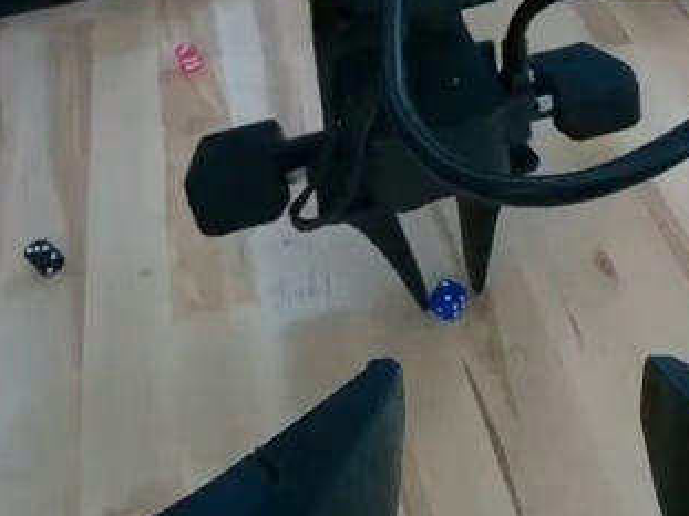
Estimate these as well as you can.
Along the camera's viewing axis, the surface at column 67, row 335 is 38.4 cm out.
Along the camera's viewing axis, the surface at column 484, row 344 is 33.3 cm out.
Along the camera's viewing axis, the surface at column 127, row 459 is 33.3 cm out.
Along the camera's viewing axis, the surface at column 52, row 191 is 45.6 cm out.
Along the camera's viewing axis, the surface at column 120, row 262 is 41.0 cm out.
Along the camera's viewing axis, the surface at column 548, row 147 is 40.4 cm out.
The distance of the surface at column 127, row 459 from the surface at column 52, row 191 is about 19.1 cm.
